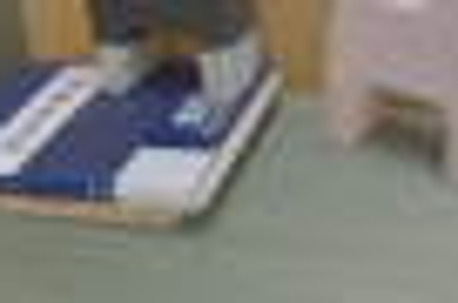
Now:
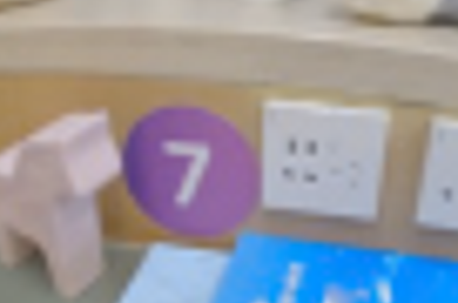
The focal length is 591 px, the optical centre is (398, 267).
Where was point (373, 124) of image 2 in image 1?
out of view
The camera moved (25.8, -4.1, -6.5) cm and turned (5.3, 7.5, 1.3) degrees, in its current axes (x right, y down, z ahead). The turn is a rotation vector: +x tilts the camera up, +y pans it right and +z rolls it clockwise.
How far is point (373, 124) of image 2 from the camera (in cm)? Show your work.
Match in image 1: out of view, so can't triangulate
Depth: about 40.5 cm
